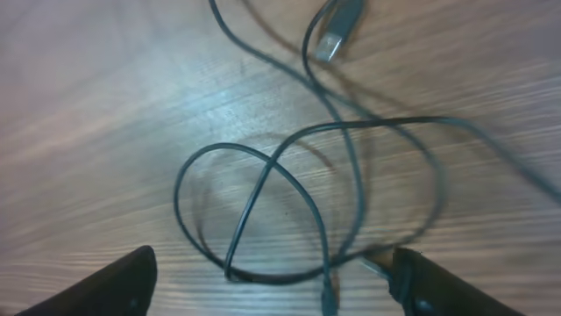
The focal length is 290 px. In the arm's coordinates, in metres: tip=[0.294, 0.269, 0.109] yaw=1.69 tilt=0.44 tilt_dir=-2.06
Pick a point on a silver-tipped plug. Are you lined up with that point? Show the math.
Silver-tipped plug: at (337, 32)
Spot straight below the gripper: (338, 178)
Gap right in the picture: about -0.003 m
Gap up in the picture: about 0.098 m
Picture right, in the arm's axes = (cos(yaw), sin(yaw)) = (cos(1.69), sin(1.69)) = (-0.119, 0.993)
Picture up, in the arm's axes = (-sin(yaw), cos(yaw)) = (-0.993, -0.119)
Move = gap right * picture right + gap up * picture up = -0.003 * (-0.119, 0.993) + 0.098 * (-0.993, -0.119) = (-0.097, -0.015) m
Goal = tip + move = (0.294, 0.269) + (-0.097, -0.015) = (0.197, 0.254) m
Length of the move = sqrt((-0.097)^2 + (-0.015)^2) = 0.098 m
Lined up (within 0.02 m)? 0.098 >= 0.02, so no
